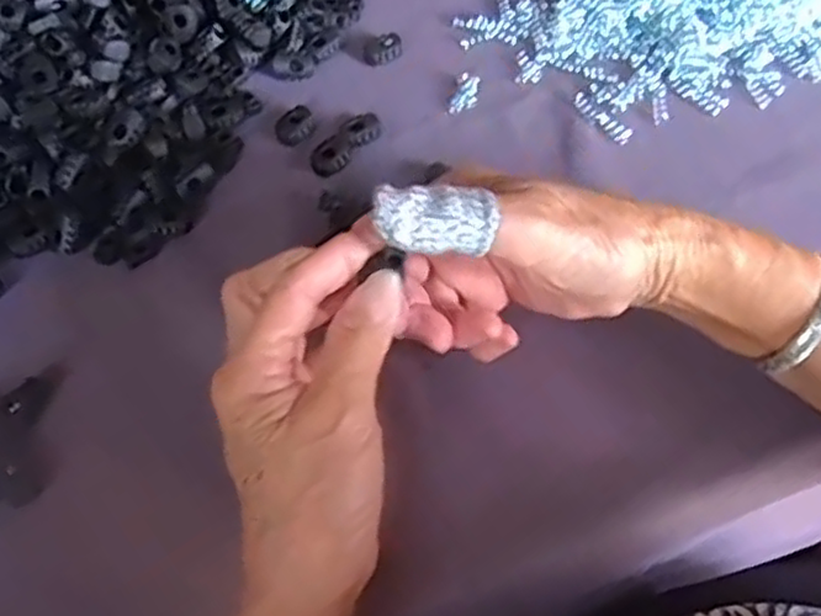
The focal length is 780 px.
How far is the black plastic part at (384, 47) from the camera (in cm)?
43.0
